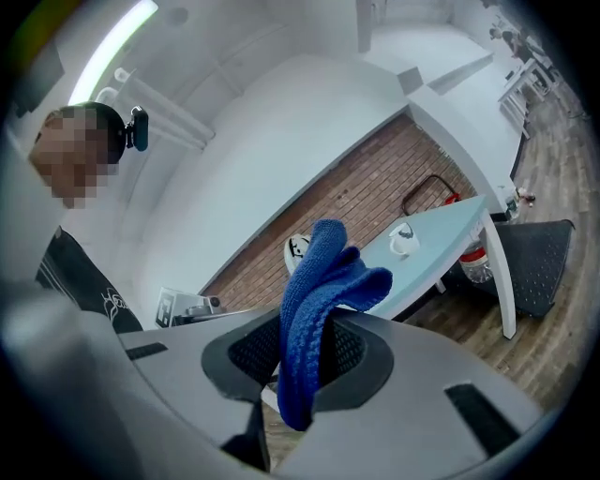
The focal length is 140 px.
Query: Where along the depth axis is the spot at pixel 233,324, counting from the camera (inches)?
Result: 2.7 inches
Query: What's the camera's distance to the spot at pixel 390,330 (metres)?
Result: 0.061 metres
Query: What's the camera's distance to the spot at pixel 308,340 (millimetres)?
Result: 75 millimetres
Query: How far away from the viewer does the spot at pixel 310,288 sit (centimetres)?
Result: 9.0 centimetres
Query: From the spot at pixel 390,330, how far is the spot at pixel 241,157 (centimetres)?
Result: 158.3 centimetres
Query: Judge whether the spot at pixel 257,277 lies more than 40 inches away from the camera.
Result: yes
